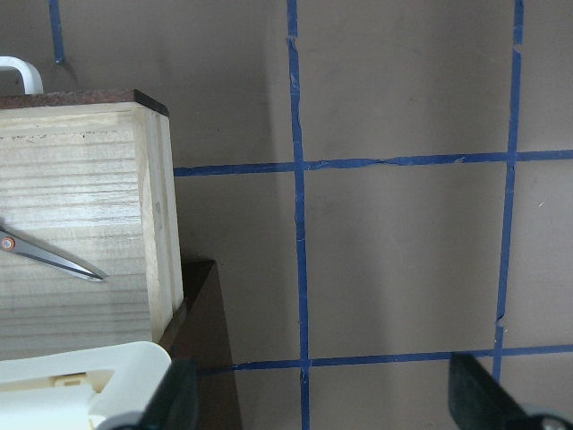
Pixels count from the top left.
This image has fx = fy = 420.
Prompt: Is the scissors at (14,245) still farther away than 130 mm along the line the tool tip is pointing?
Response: yes

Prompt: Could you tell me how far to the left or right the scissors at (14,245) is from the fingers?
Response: 9.4 in left

